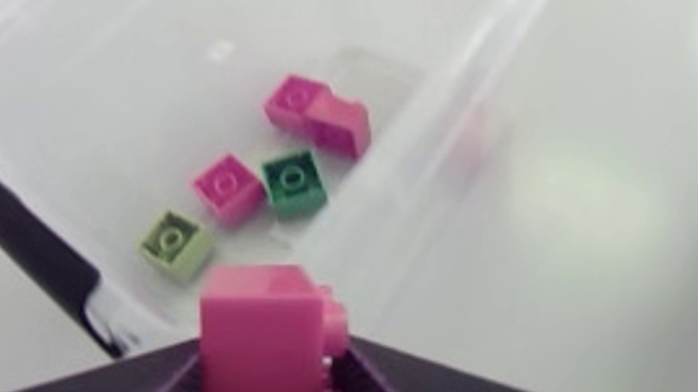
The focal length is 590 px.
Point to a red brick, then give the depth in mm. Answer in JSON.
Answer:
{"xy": [265, 372], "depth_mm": 93}

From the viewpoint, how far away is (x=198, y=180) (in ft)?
1.102

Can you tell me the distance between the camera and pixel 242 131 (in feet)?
1.204

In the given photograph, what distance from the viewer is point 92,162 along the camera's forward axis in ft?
0.886

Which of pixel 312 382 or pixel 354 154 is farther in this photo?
pixel 354 154

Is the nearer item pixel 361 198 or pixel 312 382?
pixel 312 382

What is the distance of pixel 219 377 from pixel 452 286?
0.772ft

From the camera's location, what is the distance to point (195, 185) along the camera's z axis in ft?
1.097

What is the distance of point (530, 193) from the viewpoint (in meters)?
0.339

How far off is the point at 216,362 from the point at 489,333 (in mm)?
230

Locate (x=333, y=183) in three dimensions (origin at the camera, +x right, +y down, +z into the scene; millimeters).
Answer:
(-9, -8, 355)

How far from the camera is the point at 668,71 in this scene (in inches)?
14.94

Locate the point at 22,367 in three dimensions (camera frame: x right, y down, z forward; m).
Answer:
(-0.197, 0.107, 0.309)

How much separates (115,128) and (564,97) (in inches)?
11.13

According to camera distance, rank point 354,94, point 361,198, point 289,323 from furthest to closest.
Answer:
point 354,94 → point 361,198 → point 289,323

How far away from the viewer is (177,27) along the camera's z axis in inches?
11.35

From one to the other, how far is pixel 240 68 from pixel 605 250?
23.9 centimetres

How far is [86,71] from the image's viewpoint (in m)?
0.250
